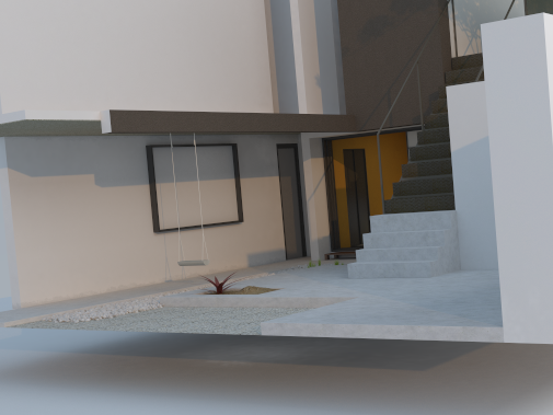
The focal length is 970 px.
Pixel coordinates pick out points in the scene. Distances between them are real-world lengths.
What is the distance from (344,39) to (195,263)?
15.4ft

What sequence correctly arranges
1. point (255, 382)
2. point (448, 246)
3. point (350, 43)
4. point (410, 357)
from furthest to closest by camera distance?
point (350, 43), point (448, 246), point (410, 357), point (255, 382)

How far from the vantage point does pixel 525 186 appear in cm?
696

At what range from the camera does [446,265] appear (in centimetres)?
1150

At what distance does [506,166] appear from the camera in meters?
7.05

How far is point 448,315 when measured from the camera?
7.97m

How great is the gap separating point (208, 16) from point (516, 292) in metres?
9.65

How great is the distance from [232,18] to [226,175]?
2627 mm

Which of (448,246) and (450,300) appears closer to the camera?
(450,300)

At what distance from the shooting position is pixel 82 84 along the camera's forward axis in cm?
1339

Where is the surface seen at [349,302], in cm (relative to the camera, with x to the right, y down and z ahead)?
(72, 93, 945)

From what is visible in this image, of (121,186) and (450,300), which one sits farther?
(121,186)

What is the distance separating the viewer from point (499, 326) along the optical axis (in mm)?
7176

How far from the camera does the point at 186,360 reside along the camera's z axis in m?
11.4

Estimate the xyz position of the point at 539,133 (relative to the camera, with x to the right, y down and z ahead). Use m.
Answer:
(1.88, -0.53, 6.87)

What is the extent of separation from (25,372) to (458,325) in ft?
20.1

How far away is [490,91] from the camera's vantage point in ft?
23.3

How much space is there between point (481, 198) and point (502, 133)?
461cm

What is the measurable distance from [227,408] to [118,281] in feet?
17.8

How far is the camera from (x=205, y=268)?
15117mm

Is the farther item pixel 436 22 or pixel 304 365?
pixel 436 22

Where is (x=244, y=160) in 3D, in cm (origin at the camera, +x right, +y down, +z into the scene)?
(-52, -78, 1602)

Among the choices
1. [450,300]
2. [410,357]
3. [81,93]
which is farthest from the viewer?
[81,93]
